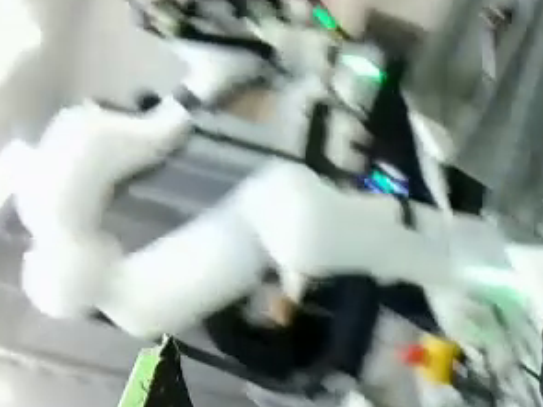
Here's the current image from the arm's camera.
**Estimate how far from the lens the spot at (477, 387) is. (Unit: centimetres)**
95.2

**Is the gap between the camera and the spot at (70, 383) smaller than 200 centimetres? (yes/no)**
no

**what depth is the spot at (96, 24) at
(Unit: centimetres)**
564.8

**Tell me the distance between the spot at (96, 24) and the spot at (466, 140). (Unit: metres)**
5.487

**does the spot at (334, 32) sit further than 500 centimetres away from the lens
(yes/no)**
no

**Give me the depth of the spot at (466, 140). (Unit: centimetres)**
66.6

